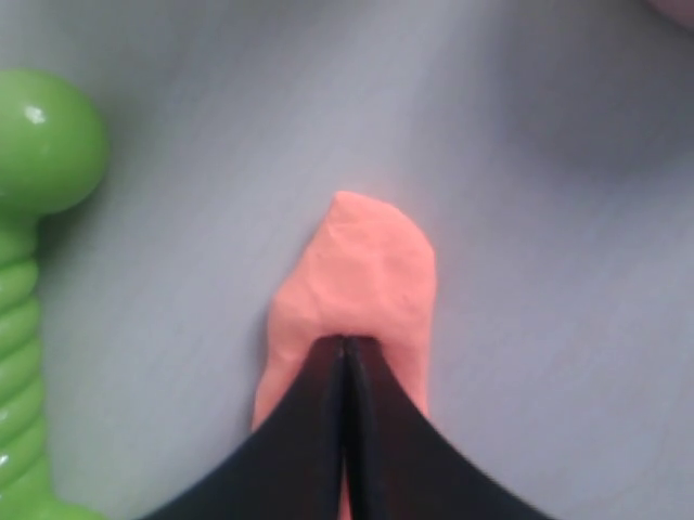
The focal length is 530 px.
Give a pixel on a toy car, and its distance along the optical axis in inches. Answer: no toy car in this image
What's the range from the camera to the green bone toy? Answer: 4.6 inches
